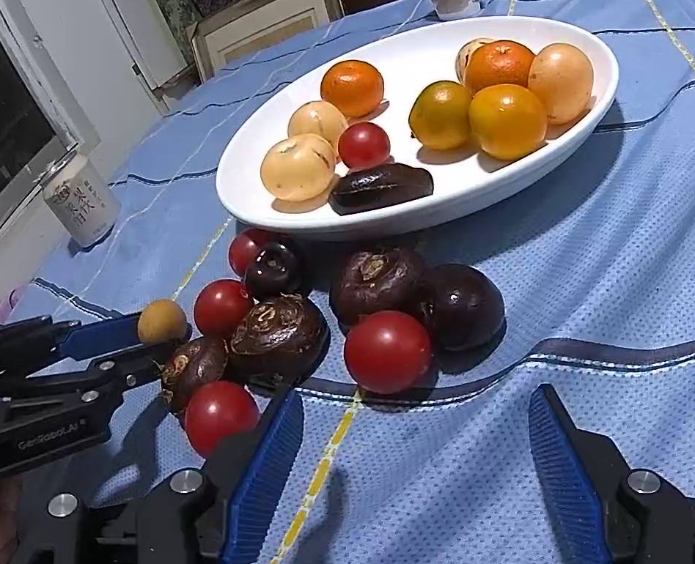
What distance is there between the spot at (x=345, y=453) and the spot at (x=347, y=291)?
[a] 6.3cm
[b] 11.8cm
[a]
Does the spot at (x=548, y=235) lie beyond 40cm of the camera?
[a] Yes
[b] No
[b]
How far is the spot at (x=196, y=226) from where the picture was taken?
[a] 66.4cm
[b] 32.5cm
[b]
From where the camera stands, is the spot at (x=345, y=453) or the spot at (x=347, y=291) closer?
[a] the spot at (x=345, y=453)
[b] the spot at (x=347, y=291)
[a]
Can you tell if the spot at (x=254, y=360) is more than 8cm away from the camera?
[a] No
[b] Yes
[b]
Straight-line distance, the spot at (x=548, y=235) to the spot at (x=196, y=226)?
[a] 35.6cm
[b] 50.9cm
[c] 24.9cm
[c]
Estimate the distance that separates the spot at (x=660, y=170) and the spot at (x=413, y=271).
[a] 11.9cm
[b] 6.7cm
[c] 21.1cm
[a]
